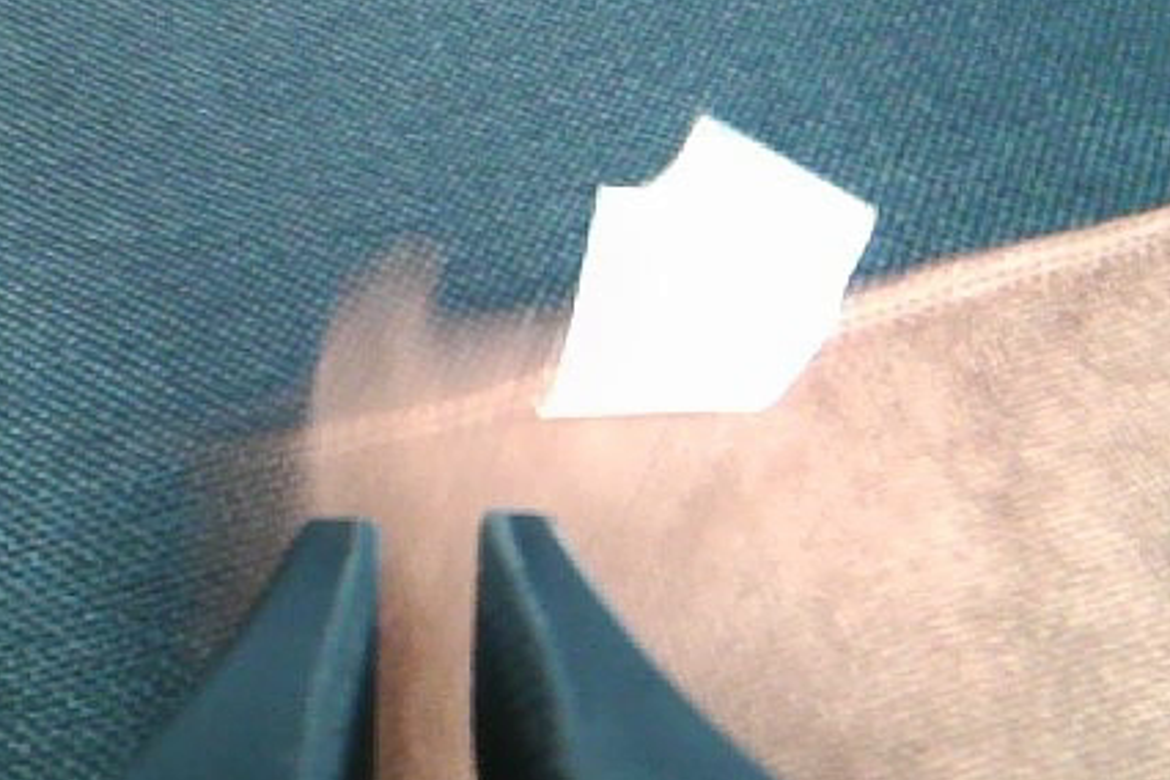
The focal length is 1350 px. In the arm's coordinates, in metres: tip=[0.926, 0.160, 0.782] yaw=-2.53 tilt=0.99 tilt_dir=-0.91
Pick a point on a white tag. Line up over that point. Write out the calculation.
White tag: pixel (696, 333)
Spot straight below the gripper: (438, 755)
Error right in the picture ~ 0.036 m
Error up in the picture ~ 0.054 m
Picture right, in the arm's axes = (cos(yaw), sin(yaw)) = (cos(-2.53), sin(-2.53)) = (-0.819, -0.574)
Picture up, in the arm's axes = (-sin(yaw), cos(yaw)) = (0.574, -0.819)
Move = error right * picture right + error up * picture up = 0.036 * (-0.819, -0.574) + 0.054 * (0.574, -0.819) = (0.002, -0.065) m
Target = tip + move = (0.926, 0.160) + (0.002, -0.065) = (0.928, 0.095) m
Length of the move = sqrt(0.002**2 + (-0.065)**2) = 0.065 m
Lined up before moving (within 0.02 m)? 0.065 >= 0.02, so no
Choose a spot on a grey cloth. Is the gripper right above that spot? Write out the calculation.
Grey cloth: pixel (26, 17)
Spot straight below the gripper: (438, 755)
Error right in the picture ~ -0.068 m
Error up in the picture ~ 0.120 m
Picture right, in the arm's axes = (cos(yaw), sin(yaw)) = (cos(-2.53), sin(-2.53)) = (-0.819, -0.574)
Picture up, in the arm's axes = (-sin(yaw), cos(yaw)) = (0.574, -0.819)
Move = error right * picture right + error up * picture up = -0.068 * (-0.819, -0.574) + 0.120 * (0.574, -0.819) = (0.125, -0.059) m
Target = tip + move = (0.926, 0.160) + (0.125, -0.059) = (1.051, 0.101) m
Length of the move = sqrt(0.125**2 + (-0.059)**2) = 0.138 m
Lined up (within 0.02 m)? 0.138 >= 0.02, so no
